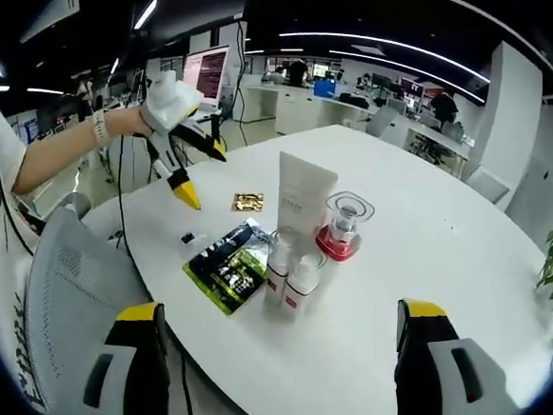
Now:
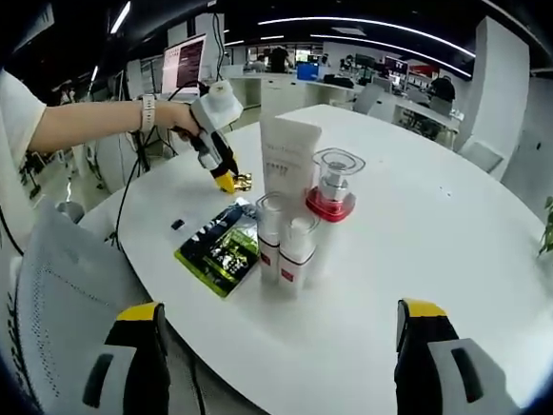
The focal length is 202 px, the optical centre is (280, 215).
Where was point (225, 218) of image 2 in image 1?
[234, 237]
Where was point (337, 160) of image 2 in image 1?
[349, 204]
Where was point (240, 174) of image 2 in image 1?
[252, 194]
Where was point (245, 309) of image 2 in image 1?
[248, 328]
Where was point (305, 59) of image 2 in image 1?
[322, 74]
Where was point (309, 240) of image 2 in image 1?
[316, 276]
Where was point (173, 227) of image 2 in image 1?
[183, 240]
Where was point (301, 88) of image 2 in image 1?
[316, 105]
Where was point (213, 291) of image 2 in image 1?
[219, 308]
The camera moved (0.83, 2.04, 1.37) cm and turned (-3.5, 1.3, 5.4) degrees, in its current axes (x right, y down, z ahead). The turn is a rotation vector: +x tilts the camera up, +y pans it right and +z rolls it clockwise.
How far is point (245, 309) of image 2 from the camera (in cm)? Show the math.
Match in image 1: (248, 328)
Lens distortion: too large to triangulate
Depth ≈ 21.9 cm
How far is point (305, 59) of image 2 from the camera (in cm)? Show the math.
Match in image 1: (322, 74)
Lens distortion: too large to triangulate
Depth ≈ 407.2 cm
